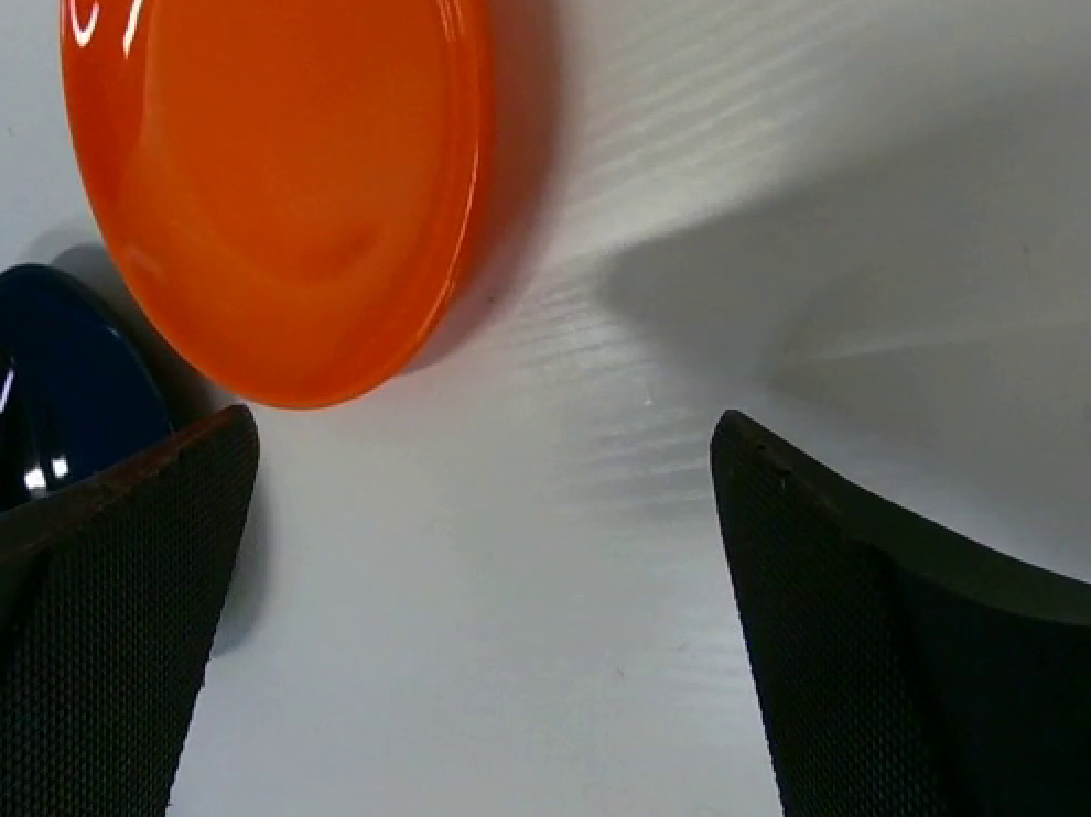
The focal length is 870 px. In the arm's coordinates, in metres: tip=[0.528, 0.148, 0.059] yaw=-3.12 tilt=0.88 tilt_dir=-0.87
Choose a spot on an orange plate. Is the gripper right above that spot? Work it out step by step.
Orange plate: pixel (278, 49)
Spot straight below the gripper: (599, 377)
Error right in the picture ~ -0.085 m
Error up in the picture ~ 0.068 m
Picture right, in the arm's axes = (cos(yaw), sin(yaw)) = (cos(-3.12), sin(-3.12)) = (-1.000, -0.022)
Picture up, in the arm's axes = (-sin(yaw), cos(yaw)) = (0.022, -1.000)
Move = error right * picture right + error up * picture up = -0.085 * (-1.000, -0.022) + 0.068 * (0.022, -1.000) = (0.086, -0.066) m
New position = tip + move = (0.528, 0.148) + (0.086, -0.066) = (0.614, 0.082) m
Length of the move = sqrt(0.086**2 + (-0.066)**2) = 0.108 m
Lined up (within 0.02 m)? 0.108 >= 0.02, so no
